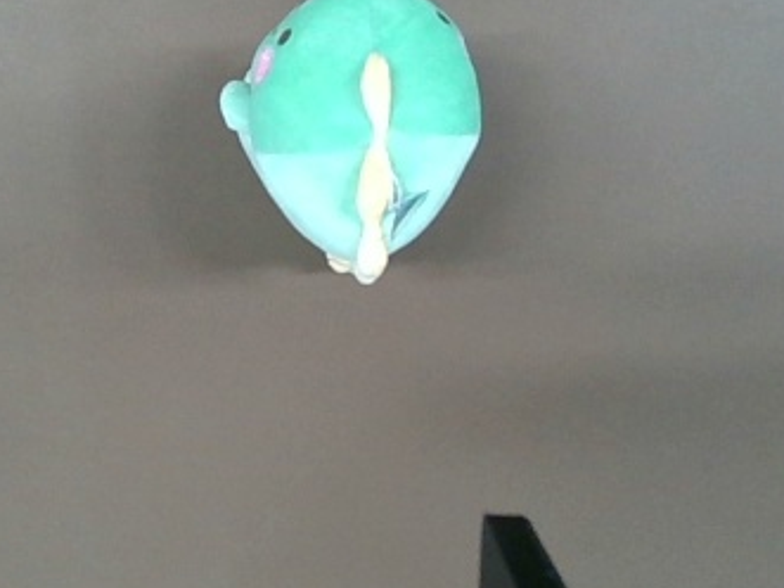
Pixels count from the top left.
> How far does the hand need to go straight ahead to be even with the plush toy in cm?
21.7 cm
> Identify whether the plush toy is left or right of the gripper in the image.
Right
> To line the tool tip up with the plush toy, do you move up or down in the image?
Up
